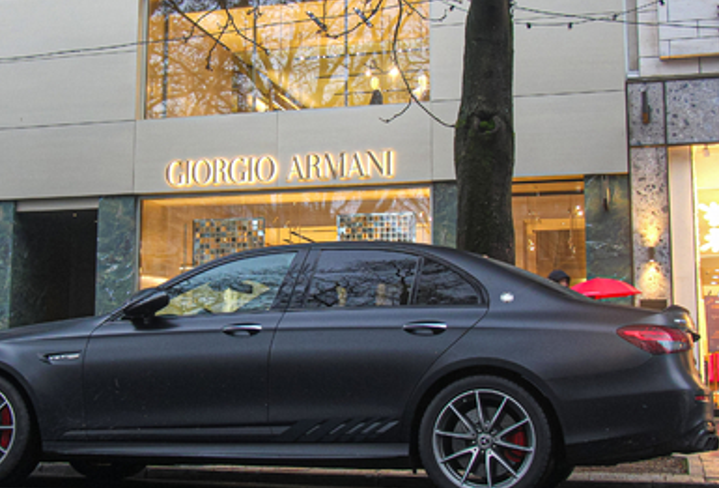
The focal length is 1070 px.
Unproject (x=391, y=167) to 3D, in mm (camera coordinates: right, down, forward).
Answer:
(440, -1072, 14929)

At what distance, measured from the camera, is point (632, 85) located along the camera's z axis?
46.6 ft

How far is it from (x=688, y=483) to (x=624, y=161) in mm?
7571

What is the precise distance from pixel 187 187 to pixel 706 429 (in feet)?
35.2

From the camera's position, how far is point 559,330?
5.89 metres

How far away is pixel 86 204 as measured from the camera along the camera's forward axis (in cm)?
1624

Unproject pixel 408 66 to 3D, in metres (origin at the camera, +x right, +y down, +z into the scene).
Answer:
(0.69, -2.53, 15.19)

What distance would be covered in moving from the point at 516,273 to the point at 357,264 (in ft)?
3.07

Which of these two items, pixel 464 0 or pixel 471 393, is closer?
pixel 471 393

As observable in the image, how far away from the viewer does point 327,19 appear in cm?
1554

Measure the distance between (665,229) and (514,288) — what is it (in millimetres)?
8536

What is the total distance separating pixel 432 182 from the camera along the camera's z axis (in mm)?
14875

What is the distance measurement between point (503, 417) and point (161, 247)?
35.4 ft

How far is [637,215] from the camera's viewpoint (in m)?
14.1

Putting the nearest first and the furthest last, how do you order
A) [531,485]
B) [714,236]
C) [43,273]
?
1. [531,485]
2. [714,236]
3. [43,273]

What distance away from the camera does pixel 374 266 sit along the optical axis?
252 inches

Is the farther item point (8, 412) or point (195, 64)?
point (195, 64)

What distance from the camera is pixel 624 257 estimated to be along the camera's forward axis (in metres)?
14.1

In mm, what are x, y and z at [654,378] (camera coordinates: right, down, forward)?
(1552, 706, 5784)

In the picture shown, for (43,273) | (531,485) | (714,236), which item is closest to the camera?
(531,485)

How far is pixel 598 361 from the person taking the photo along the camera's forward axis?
5788 mm

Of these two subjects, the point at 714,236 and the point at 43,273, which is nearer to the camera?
the point at 714,236

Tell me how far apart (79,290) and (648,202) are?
29.4 feet
